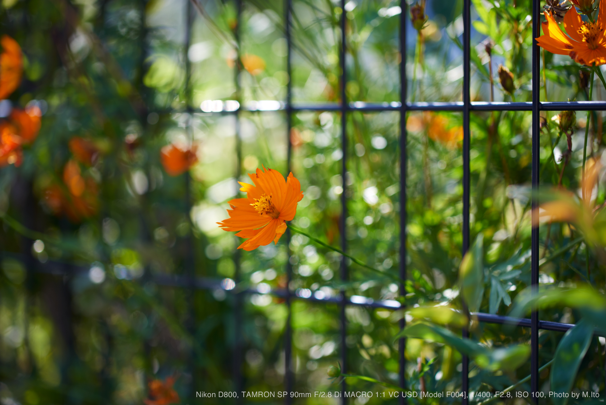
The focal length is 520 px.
Query: As seen in the photo, which lies farther from the camera: the green leaf located at [471, 347] or the flower petal located at [291, 198]?
(A) the green leaf (B) the flower petal
Result: B
Query: Do you think the flower petal located at [291, 198] or the orange cosmos flower located at [264, 208] is bigger in real life?
(A) the orange cosmos flower (B) the flower petal
Result: A
